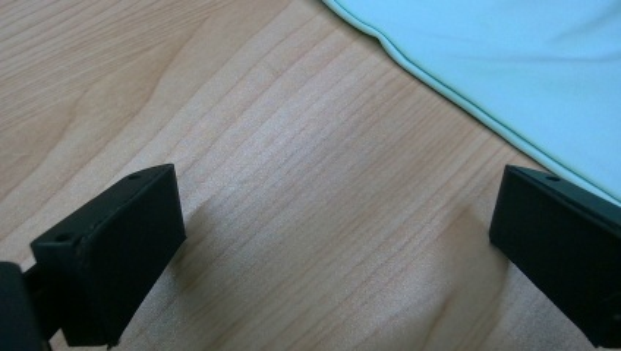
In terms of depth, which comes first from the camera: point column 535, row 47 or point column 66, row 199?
Point column 66, row 199
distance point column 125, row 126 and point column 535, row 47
About 16 centimetres
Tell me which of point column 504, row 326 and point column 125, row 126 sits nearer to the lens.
Point column 504, row 326
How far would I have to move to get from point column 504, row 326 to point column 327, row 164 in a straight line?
About 7 centimetres
